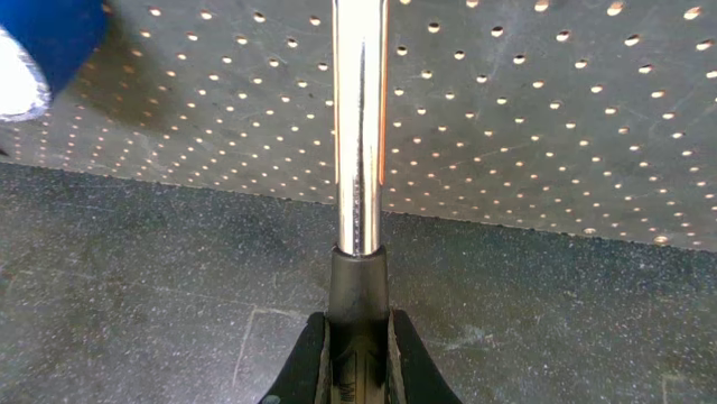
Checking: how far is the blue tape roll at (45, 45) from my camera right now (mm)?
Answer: 144 mm.
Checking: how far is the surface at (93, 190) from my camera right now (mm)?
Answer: 349 mm.
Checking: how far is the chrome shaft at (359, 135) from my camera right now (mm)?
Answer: 72 mm.
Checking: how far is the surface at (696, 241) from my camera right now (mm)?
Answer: 270 mm.
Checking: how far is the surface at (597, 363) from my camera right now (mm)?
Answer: 257 mm.
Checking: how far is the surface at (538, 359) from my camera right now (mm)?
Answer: 261 mm.
